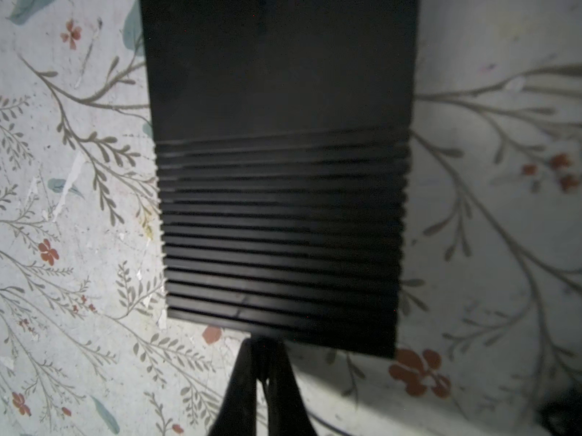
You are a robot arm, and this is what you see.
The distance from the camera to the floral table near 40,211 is 4.5 in.
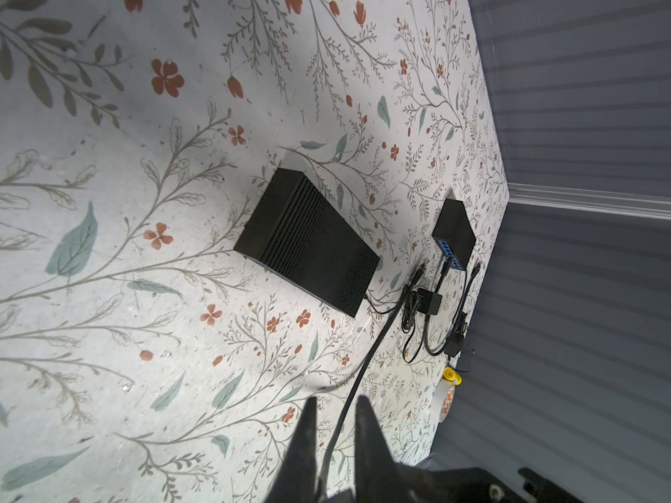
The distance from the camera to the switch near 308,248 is 8.6 in.
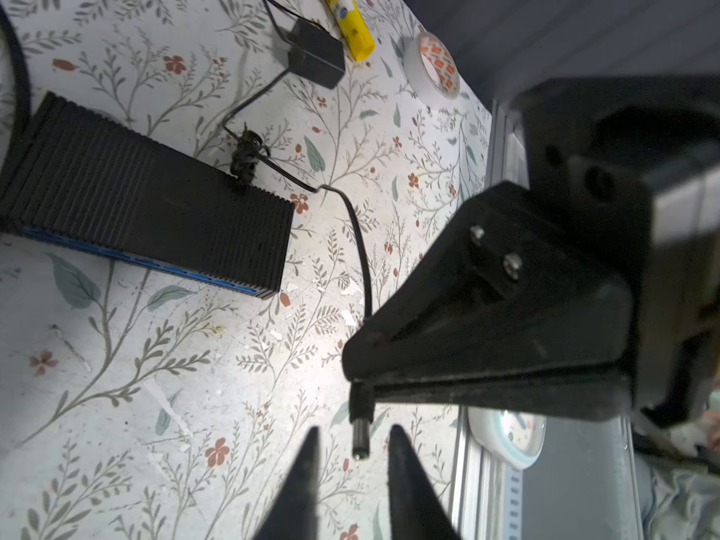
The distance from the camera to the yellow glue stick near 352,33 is 12.8 in.
